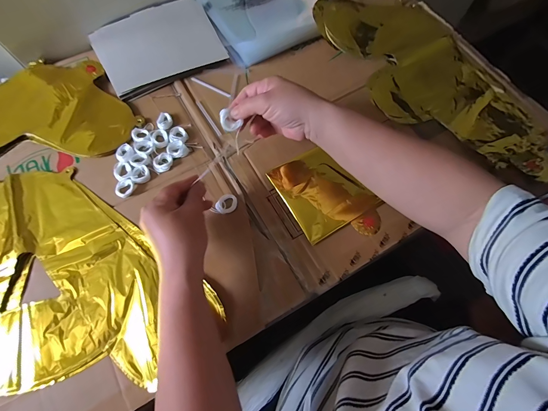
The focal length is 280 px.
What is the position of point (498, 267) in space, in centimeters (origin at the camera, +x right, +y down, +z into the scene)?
(20.9, 5.7, 26.1)

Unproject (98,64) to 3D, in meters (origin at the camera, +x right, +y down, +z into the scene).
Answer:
(-0.308, -0.247, 0.491)

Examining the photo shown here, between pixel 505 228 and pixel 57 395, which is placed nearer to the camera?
pixel 505 228

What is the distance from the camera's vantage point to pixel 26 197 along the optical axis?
1.340ft

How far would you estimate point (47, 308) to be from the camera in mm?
356

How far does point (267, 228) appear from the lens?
0.41m

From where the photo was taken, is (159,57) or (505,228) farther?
(159,57)

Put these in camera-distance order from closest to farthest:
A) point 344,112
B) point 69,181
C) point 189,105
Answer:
point 344,112 < point 69,181 < point 189,105

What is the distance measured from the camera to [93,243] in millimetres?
383

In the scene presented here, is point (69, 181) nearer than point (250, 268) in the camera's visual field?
No

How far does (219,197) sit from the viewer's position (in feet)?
1.36

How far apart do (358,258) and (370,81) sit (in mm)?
312

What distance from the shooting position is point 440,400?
24.0 centimetres

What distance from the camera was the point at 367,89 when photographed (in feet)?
1.60

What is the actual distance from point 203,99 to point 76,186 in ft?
0.79

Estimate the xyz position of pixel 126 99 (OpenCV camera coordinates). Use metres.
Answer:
(-0.250, -0.180, 0.475)

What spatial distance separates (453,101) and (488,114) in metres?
0.06

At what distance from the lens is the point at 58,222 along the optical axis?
0.40 m

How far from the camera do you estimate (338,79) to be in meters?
0.50

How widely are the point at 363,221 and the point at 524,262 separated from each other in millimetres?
195

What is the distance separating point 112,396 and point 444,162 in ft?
1.50

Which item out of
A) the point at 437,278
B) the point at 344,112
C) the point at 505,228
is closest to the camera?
the point at 505,228

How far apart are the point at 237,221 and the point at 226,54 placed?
0.31m
